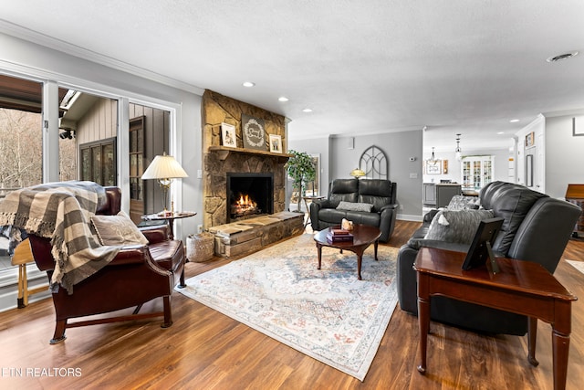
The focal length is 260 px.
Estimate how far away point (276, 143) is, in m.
5.203
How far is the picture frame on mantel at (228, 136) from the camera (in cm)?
420.3
